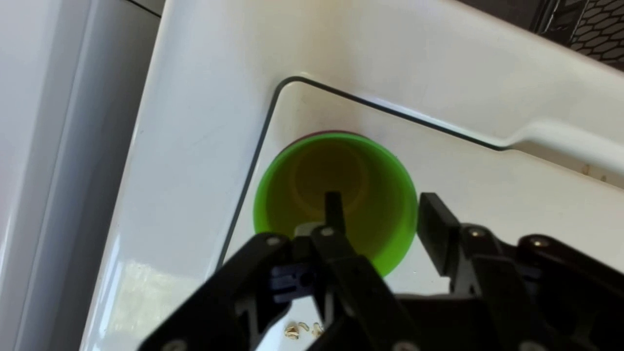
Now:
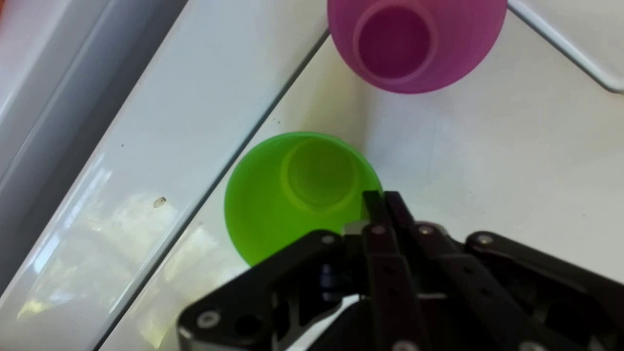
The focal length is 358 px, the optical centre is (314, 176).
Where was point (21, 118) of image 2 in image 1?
[5, 331]
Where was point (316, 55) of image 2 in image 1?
[245, 202]
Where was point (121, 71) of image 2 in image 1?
[79, 236]
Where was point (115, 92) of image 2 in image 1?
[81, 253]
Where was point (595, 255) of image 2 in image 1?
hidden
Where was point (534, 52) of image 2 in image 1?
[426, 142]
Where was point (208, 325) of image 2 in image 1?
on the gripper
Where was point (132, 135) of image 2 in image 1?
[110, 319]
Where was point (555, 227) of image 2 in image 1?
hidden
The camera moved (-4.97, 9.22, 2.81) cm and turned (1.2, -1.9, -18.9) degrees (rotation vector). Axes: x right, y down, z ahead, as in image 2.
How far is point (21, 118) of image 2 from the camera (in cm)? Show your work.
Match in image 1: (5, 331)
Lens distortion: small
With the camera's turn undone = (5, 331) rotated by (-1.2, 1.9, 18.9) degrees = (-10, 231)
Shift in y = 231 - 118 = 113 px
Pixels from centre = 231 - 176 = 55 px
Depth = (focal length · move down - pixels from centre · move ahead) / shift = (358 · 9.22 - 55 · 2.81) / 113 = (3300.76 - 154.55) / 113 = 3146.21 / 113 = 27.8 cm
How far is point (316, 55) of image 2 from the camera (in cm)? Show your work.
Match in image 1: (245, 202)
Lens distortion: small
With the camera's turn undone = (245, 202) rotated by (-1.2, 1.9, 18.9) degrees = (251, 188)
Shift in y = 188 - 55 = 133 px
Pixels from centre = 188 - 176 = 12 px
Depth = (focal length · move down - pixels from centre · move ahead) / shift = (358 · 9.22 - 12 · 2.81) / 133 = (3300.76 - 33.72) / 133 = 3267.04 / 133 = 24.6 cm
